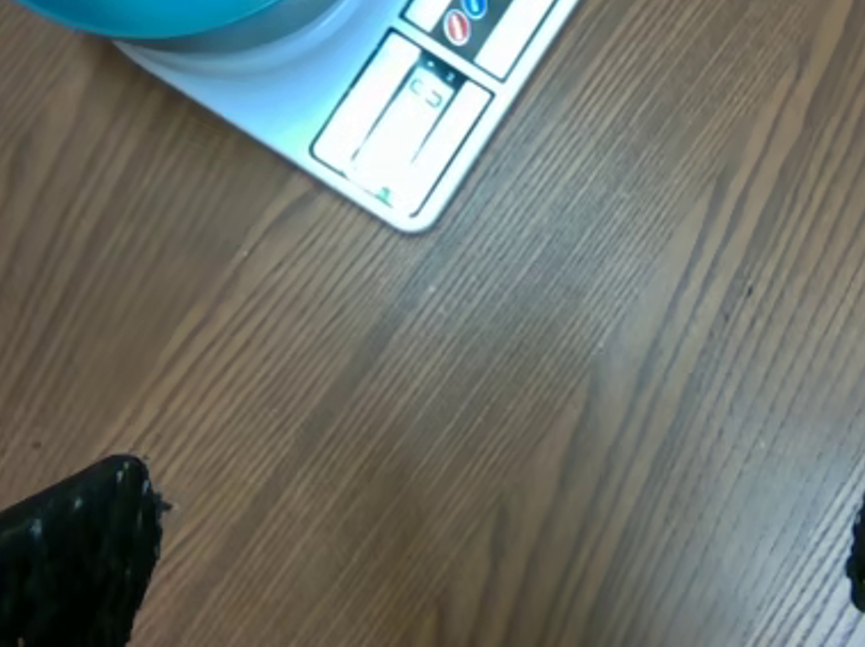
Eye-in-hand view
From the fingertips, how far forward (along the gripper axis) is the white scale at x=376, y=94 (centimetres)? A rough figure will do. 25 cm
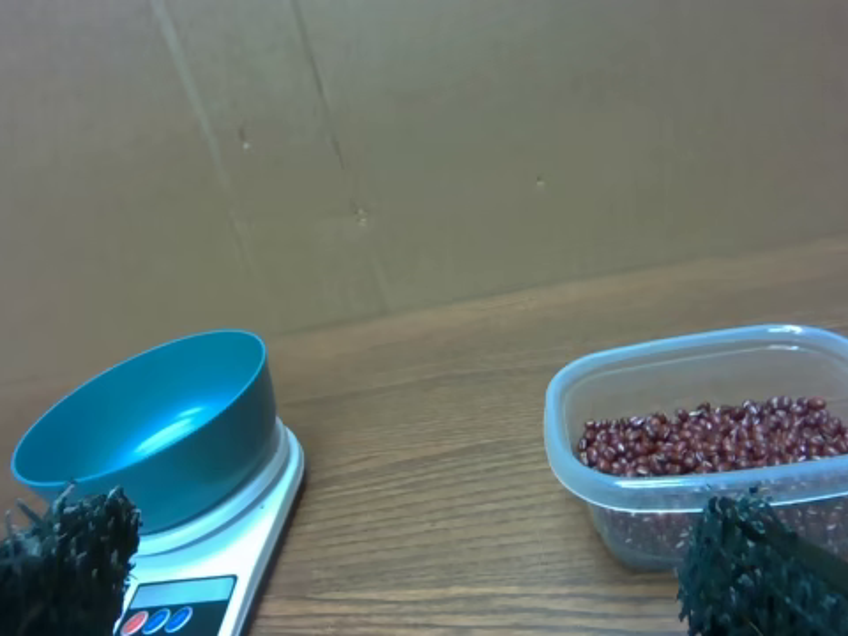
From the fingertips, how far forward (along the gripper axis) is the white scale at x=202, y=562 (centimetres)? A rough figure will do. 18 cm
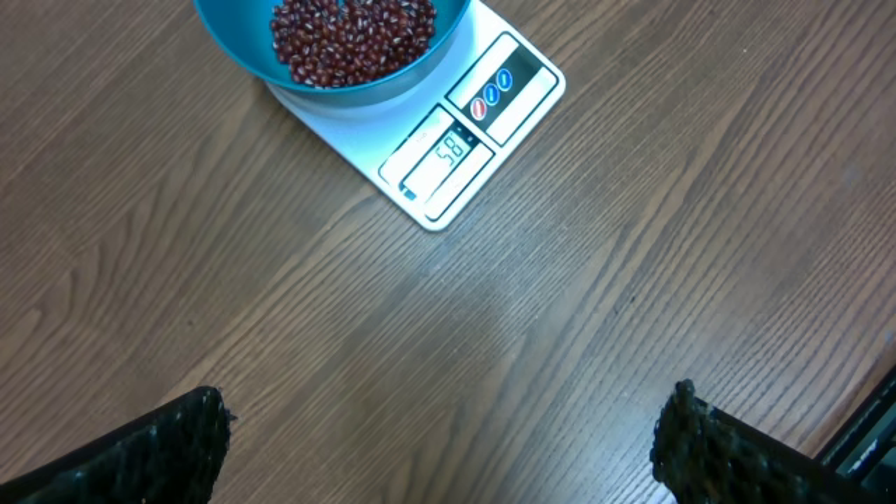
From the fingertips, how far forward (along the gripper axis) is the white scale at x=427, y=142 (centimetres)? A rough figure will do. 25 cm
